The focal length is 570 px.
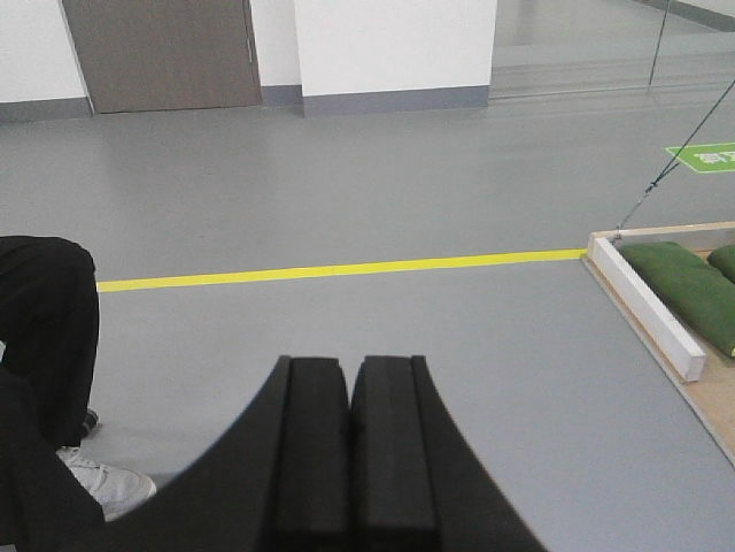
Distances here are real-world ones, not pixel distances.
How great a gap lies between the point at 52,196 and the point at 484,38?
2066 mm

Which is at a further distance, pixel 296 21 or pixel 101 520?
pixel 296 21

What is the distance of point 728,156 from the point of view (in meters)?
2.280

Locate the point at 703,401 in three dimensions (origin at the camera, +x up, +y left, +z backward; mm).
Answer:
(-320, -747, -1218)

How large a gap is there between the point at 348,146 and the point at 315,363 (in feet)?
8.161

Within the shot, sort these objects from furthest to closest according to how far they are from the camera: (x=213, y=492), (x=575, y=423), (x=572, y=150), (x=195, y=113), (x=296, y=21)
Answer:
(x=195, y=113)
(x=296, y=21)
(x=572, y=150)
(x=575, y=423)
(x=213, y=492)

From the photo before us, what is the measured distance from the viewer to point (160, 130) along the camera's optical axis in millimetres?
2860

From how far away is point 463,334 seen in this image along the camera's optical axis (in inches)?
57.36

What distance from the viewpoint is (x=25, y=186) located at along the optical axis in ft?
7.789

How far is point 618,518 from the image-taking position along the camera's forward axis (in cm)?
102.2

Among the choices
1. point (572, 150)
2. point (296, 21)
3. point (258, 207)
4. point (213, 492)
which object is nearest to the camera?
point (213, 492)

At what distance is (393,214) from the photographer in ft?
6.611

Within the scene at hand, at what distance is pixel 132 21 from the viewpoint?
9.411 feet

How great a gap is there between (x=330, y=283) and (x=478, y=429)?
646mm

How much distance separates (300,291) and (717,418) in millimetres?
1050

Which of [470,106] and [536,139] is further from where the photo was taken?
[470,106]

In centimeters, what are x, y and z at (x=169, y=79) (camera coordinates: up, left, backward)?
(91.3, 97.9, -302.4)

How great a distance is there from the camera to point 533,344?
1.415 m

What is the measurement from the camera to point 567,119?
8.880ft

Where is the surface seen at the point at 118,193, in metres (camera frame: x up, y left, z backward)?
(0.232, 0.937, -2.272)

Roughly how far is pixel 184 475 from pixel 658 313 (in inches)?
57.81

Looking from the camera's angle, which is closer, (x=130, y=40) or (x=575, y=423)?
(x=575, y=423)

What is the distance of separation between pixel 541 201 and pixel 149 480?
1.552 m
